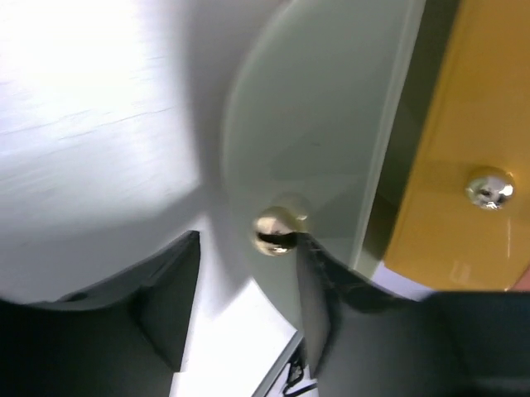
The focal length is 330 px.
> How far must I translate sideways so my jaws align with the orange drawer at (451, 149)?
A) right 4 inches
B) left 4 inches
A
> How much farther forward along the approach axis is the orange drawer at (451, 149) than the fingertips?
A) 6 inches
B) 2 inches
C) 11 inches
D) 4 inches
B
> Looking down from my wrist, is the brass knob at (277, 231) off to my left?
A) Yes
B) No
B
